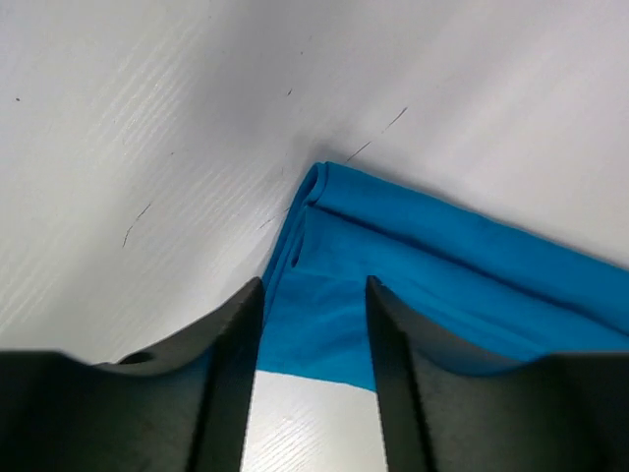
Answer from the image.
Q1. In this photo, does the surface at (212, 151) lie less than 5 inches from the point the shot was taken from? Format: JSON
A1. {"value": false}

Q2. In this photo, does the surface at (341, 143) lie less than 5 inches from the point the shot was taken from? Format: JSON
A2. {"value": false}

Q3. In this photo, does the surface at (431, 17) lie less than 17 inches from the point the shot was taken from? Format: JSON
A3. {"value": true}

